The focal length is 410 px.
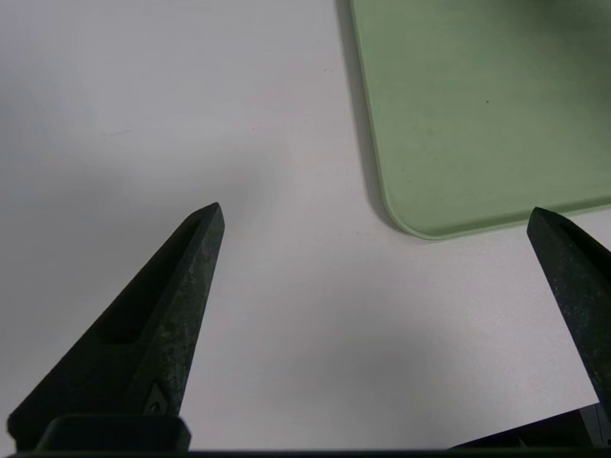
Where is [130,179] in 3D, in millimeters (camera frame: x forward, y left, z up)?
(248, 101, 29)

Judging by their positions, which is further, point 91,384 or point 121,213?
point 121,213

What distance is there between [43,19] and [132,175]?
0.326 ft

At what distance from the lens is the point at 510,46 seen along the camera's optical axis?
10.76 inches

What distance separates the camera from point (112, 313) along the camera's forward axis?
0.083 metres

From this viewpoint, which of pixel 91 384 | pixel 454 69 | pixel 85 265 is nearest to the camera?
pixel 91 384

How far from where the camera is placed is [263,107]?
257 millimetres

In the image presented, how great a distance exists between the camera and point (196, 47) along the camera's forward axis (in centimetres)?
25.3

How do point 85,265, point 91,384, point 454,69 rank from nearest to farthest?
1. point 91,384
2. point 85,265
3. point 454,69

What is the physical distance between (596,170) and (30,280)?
37.3 cm

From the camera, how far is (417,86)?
0.871 feet

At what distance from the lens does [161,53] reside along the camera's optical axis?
0.251 metres

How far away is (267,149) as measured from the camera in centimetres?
25.6

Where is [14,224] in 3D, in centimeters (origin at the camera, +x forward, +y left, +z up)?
(24.1, 16.0, 0.3)

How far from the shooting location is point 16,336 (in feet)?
0.787

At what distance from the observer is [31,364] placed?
0.240m

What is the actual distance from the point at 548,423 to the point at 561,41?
0.275 metres

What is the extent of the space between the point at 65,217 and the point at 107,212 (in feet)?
0.073

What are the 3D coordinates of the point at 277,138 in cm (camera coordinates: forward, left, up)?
(25.7, 1.7, 5.6)

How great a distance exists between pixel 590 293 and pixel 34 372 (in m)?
0.272

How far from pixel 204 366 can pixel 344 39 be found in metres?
0.222

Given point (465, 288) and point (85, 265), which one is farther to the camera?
point (465, 288)

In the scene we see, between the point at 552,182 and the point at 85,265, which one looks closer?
the point at 85,265
